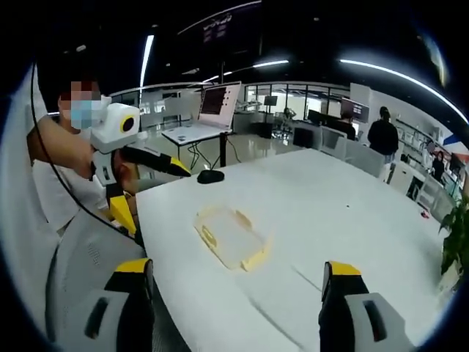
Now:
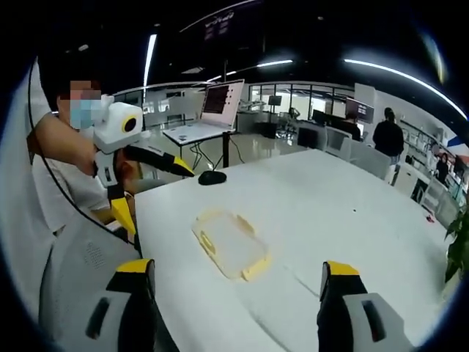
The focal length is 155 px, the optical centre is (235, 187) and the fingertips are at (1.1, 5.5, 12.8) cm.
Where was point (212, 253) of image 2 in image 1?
[213, 245]
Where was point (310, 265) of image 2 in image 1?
[308, 258]
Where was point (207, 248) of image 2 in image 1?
[208, 241]
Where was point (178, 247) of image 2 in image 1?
[180, 241]
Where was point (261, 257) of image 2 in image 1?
[259, 250]
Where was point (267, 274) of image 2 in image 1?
[265, 265]
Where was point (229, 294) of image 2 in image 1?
[229, 283]
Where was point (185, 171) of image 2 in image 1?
[182, 171]
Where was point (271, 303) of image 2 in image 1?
[271, 292]
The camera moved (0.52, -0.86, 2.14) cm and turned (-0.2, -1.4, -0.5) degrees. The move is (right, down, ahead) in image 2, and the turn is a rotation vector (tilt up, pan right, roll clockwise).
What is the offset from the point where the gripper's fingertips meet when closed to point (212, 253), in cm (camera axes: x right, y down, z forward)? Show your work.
Same point in image 1: (213, 245)
Lens distortion: small
Without the rotation = (213, 245) rotated by (0.2, 1.4, 0.5) degrees = (216, 244)
Parallax in y = 244 - 253 = -9 px, too small to triangulate
Estimated depth ≈ 28.4 cm
Right of the camera ≈ -4.6 cm
Down from the camera ≈ 13.0 cm
Offset = (right, down, depth) - fingertips = (-4.6, 13.0, 28.4) - (1.1, 5.5, 12.8) = (-5.7, 7.5, 15.6) cm
Between the fingers? no
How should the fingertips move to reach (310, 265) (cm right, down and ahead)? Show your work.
Same point in image 1: (308, 258)
Lens distortion: too large to triangulate
Estimated depth ≈ 25.9 cm
Right of the camera ≈ 15.2 cm
Down from the camera ≈ 15.9 cm
Offset = (right, down, depth) - fingertips = (15.2, 15.9, 25.9) - (1.1, 5.5, 12.8) = (14.1, 10.4, 13.1) cm
Between the fingers? no
